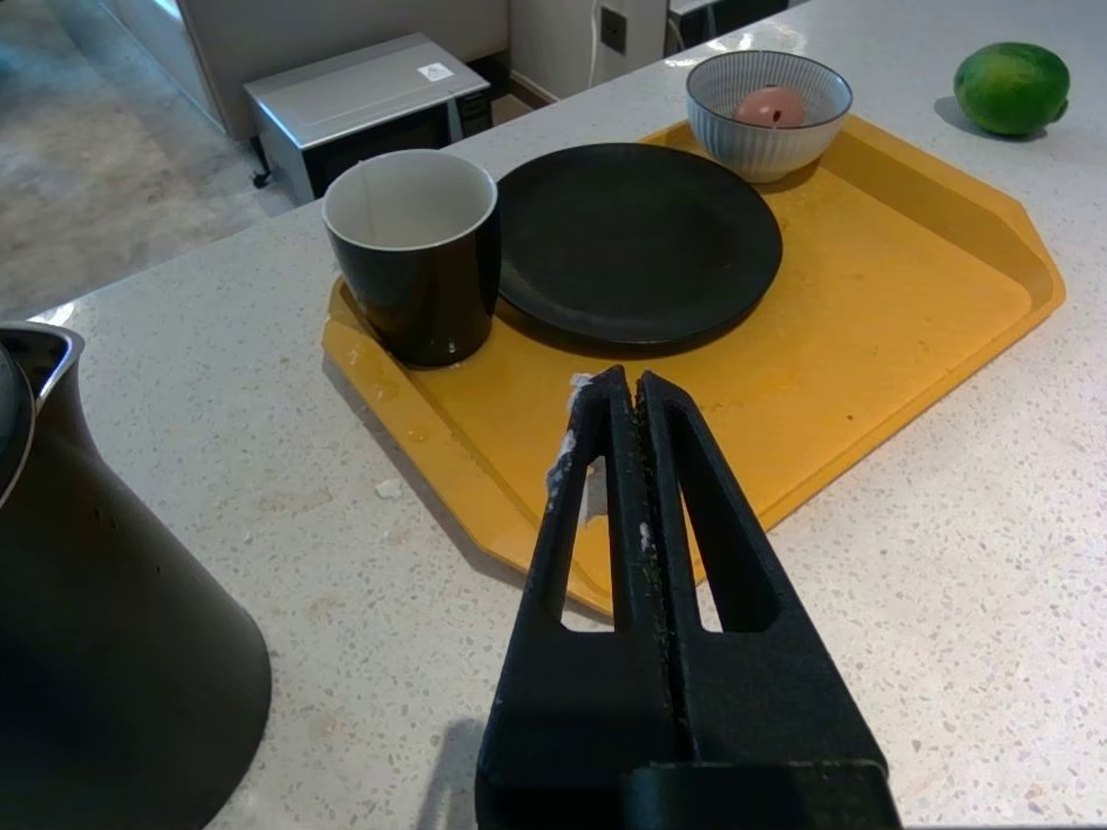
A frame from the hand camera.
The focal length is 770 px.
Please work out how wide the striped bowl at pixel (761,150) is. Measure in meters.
Approx. 0.114 meters

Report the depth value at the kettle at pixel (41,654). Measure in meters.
Approx. 0.210 meters

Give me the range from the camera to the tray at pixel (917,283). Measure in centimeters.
Approx. 50.0 centimeters

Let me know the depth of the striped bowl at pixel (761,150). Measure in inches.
Approx. 20.7 inches

